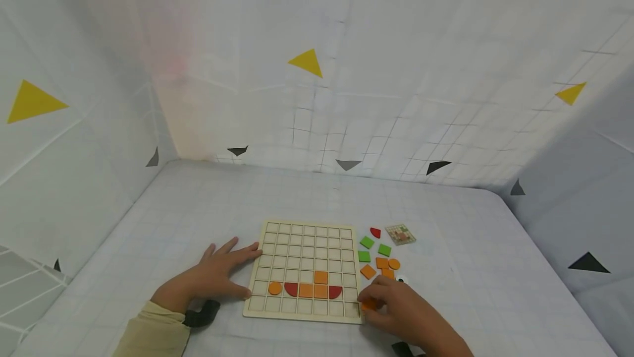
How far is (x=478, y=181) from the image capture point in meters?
0.750

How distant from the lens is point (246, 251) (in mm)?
487

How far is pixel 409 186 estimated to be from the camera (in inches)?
28.54

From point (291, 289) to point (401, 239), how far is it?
11.46 inches

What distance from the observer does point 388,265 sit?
0.512 meters

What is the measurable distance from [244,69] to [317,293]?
508 millimetres

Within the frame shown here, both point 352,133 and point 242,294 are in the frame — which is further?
point 352,133

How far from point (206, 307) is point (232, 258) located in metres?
0.092

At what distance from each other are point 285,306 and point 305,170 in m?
0.406

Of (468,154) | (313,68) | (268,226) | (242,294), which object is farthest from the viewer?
(468,154)

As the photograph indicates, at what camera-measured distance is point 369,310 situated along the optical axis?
1.326 ft

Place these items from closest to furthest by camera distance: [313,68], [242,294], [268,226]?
[242,294] → [313,68] → [268,226]

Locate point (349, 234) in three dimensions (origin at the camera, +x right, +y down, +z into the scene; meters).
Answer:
(0.093, 0.142, 0.561)

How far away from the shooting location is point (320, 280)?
1.544ft

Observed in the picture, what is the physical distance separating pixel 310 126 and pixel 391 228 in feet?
1.139

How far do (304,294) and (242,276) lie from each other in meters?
0.126

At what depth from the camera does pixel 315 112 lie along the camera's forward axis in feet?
1.840

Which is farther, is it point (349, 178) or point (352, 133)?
point (349, 178)

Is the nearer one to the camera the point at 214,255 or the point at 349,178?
the point at 214,255

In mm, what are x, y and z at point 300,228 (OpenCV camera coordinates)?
(-24, 127, 558)

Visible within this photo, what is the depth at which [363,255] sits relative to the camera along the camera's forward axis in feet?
1.722

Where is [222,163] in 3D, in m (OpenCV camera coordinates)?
(-0.267, -0.055, 0.711)

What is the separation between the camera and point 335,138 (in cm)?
61.5
